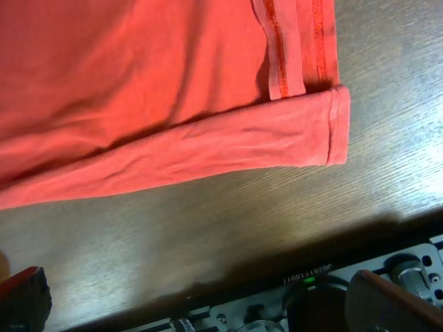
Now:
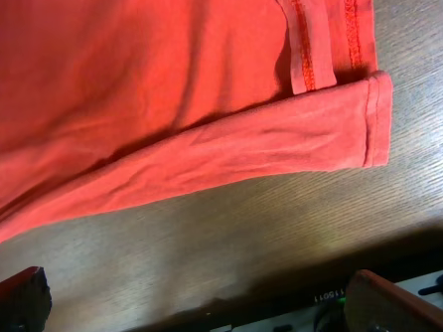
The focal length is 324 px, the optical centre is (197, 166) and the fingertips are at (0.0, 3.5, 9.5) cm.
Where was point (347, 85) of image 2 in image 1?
[313, 94]
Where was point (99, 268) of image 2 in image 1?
[90, 253]
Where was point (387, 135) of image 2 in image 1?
[346, 138]
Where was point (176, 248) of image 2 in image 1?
[162, 234]
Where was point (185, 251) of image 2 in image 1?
[170, 238]
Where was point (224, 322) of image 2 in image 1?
[203, 304]
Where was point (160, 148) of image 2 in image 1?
[154, 140]
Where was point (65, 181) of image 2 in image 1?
[63, 166]
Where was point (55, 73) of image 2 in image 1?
[63, 71]
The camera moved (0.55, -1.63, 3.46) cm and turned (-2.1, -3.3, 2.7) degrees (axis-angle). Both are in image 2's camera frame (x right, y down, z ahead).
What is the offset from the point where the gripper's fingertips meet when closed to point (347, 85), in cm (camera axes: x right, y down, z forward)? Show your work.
Match in image 1: (313, 94)
Lens distortion: small
Without the rotation = (313, 94) rotated by (2.1, 3.3, -2.7) degrees = (332, 74)
Disparity in x = 332 - 347 = -15 px
Pixels from centre = 332 - 197 = 135 px
Depth = (focal length · move right - pixels from centre · move ahead) / disparity = (324 · 0.55 - 135 · 3.46) / (-15) = (178.2 - 467.1) / (-15) = -288.9 / (-15) = 19.3 cm
Right of the camera = (x - centre x) · depth / focal length = (347 - 197) · 19.3 / 324 = 8.9 cm
Down from the camera = (y - centre y) · depth / focal length = (85 - 166) · 19.3 / 324 = -4.8 cm
Offset = (right, down, depth) - fingertips = (8.9, -4.8, 19.3) - (0.0, 3.5, 9.5) = (8.9, -8.3, 9.8) cm
Between the fingers? no
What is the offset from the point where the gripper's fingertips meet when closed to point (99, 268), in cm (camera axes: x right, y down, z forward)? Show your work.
Match in image 1: (90, 253)
Lens distortion: small
Without the rotation = (90, 253) rotated by (2.1, 3.3, -2.7) degrees = (115, 243)
Disparity in y = 243 - 268 = -25 px
Pixels from centre = 243 - 166 = 77 px
Depth = (focal length · move down - pixels from centre · move ahead) / disparity = (324 · (-1.63) - 77 · 3.46) / (-25) = (-528.12 - 266.42) / (-25) = -794.54 / (-25) = 31.8 cm
Right of the camera = (x - centre x) · depth / focal length = (99 - 197) · 31.8 / 324 = -9.6 cm
Down from the camera = (y - centre y) · depth / focal length = (268 - 166) · 31.8 / 324 = 10.0 cm
Offset = (right, down, depth) - fingertips = (-9.6, 10.0, 31.8) - (0.0, 3.5, 9.5) = (-9.6, 6.5, 22.3) cm
Between the fingers? no
